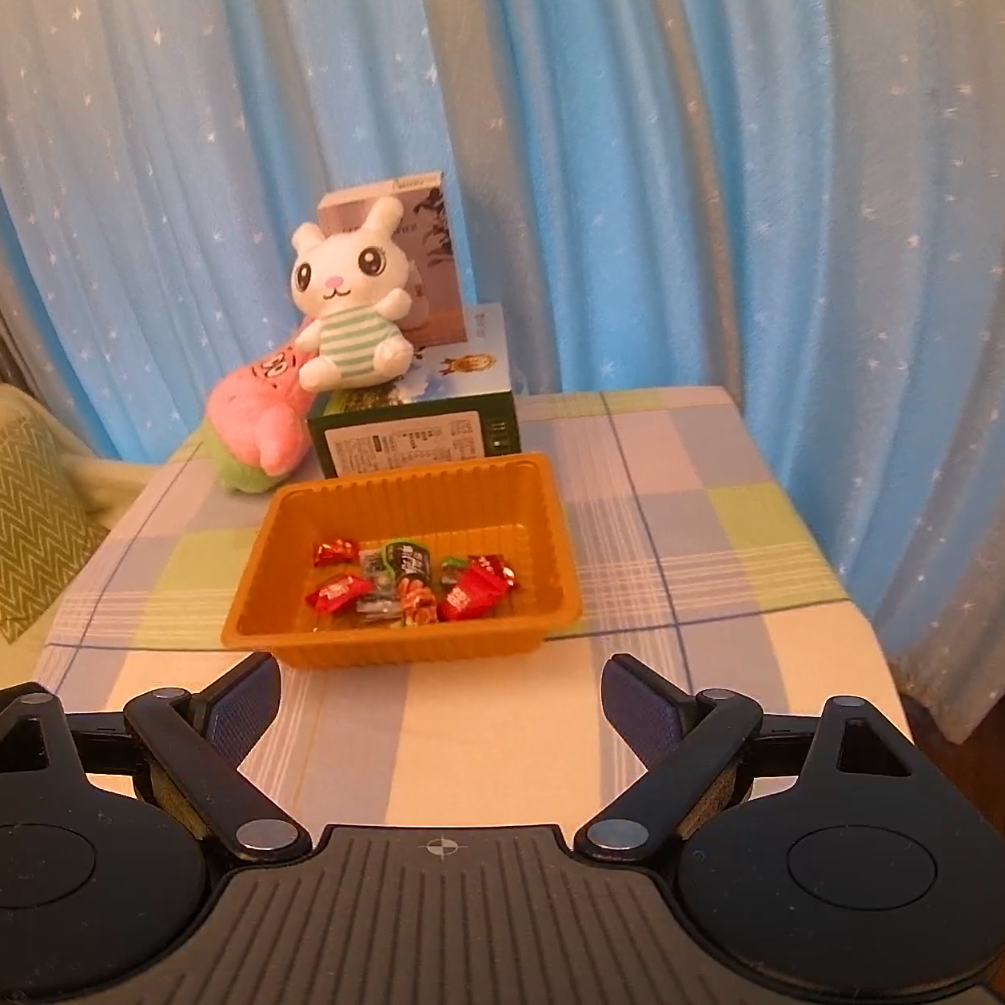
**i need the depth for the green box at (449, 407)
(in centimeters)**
56.0 cm

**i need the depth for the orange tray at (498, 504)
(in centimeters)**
58.4 cm

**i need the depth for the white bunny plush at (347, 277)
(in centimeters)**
53.5 cm

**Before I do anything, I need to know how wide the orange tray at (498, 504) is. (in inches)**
10.9 in

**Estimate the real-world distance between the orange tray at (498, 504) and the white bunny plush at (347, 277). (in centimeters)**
26.5 cm

